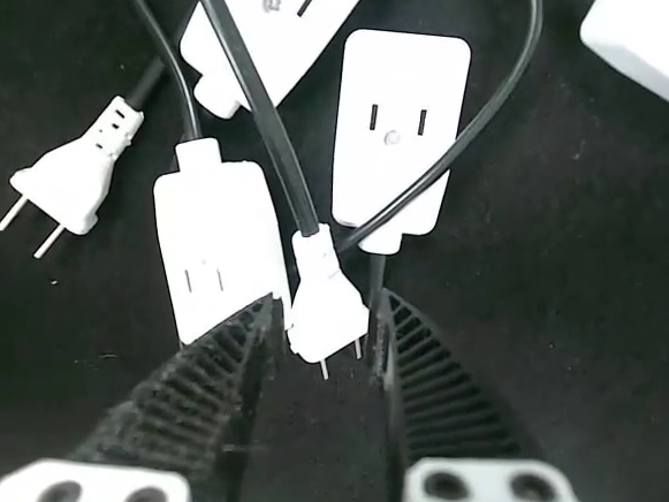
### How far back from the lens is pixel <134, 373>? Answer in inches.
6.9 inches

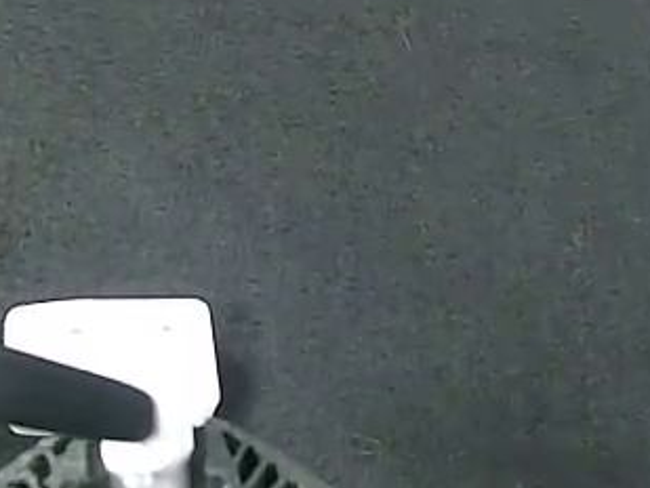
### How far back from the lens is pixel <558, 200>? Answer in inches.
10.6 inches

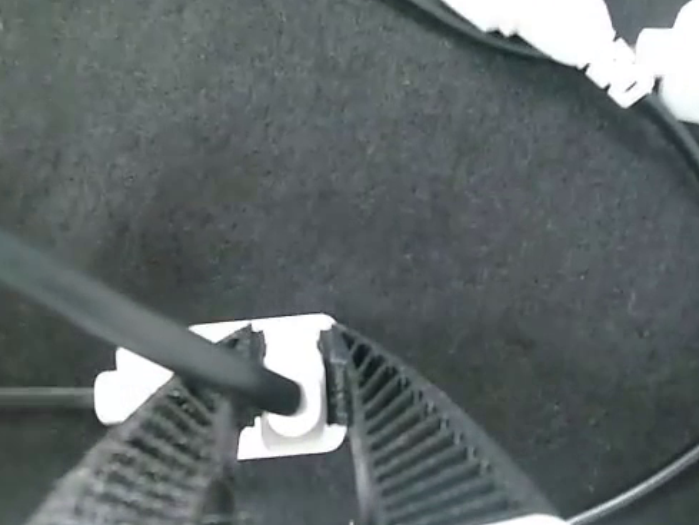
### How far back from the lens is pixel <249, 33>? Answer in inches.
6.7 inches

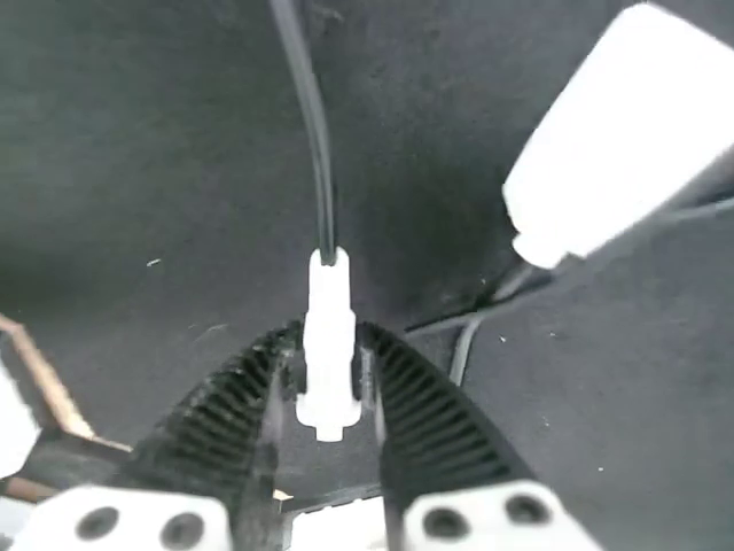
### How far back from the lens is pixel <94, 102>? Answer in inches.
4.7 inches

